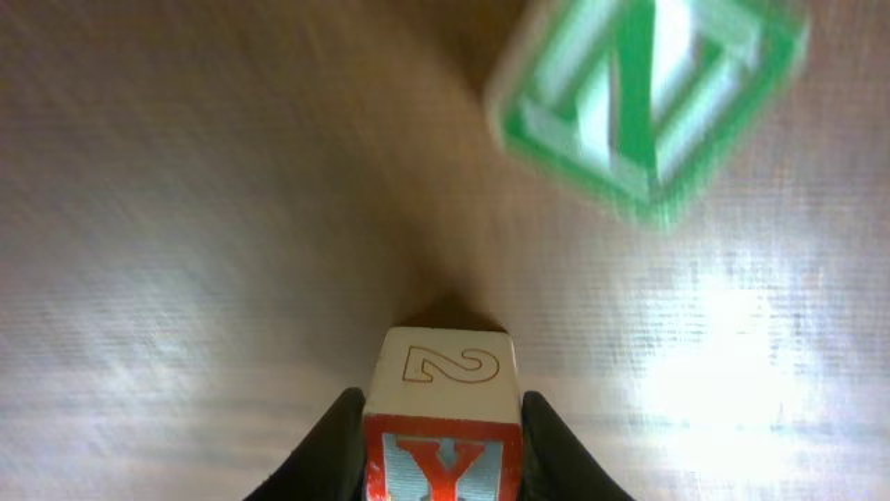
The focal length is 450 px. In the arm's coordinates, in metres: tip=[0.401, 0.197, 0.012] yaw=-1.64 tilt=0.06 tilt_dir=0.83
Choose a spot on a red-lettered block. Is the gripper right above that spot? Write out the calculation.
Red-lettered block: pixel (442, 423)
Going straight down, the gripper lands at: (440, 415)
Gap right in the picture ≈ 0.001 m
Gap up in the picture ≈ 0.010 m
Picture right, in the arm's axes = (cos(yaw), sin(yaw)) = (cos(-1.64), sin(-1.64)) = (-0.069, -0.998)
Picture up, in the arm's axes = (-sin(yaw), cos(yaw)) = (0.998, -0.069)
Move = gap right × picture right + gap up × picture up = 0.001 × (-0.069, -0.998) + 0.010 × (0.998, -0.069) = (0.010, -0.002) m
New position = tip + move = (0.401, 0.197) + (0.010, -0.002) = (0.411, 0.195) m
Length of the move = √(0.010² + (-0.002)²) = 0.010 m
Lined up (within 0.02 m)? 0.010 < 0.02, so yes
